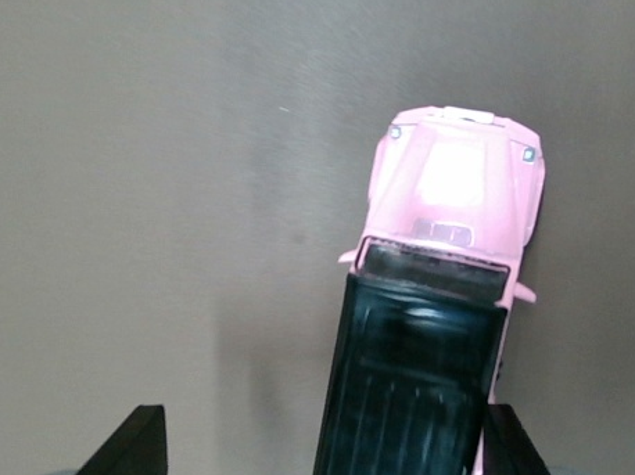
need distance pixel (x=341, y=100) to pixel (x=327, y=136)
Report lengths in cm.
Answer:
1.4 cm.
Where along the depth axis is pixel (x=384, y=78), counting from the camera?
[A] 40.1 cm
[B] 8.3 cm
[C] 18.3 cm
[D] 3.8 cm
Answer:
C
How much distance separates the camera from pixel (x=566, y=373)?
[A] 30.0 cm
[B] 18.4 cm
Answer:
B
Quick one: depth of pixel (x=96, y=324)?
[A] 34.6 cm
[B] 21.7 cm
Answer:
B
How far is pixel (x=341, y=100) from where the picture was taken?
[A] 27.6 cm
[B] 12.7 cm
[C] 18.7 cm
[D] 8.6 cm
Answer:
C
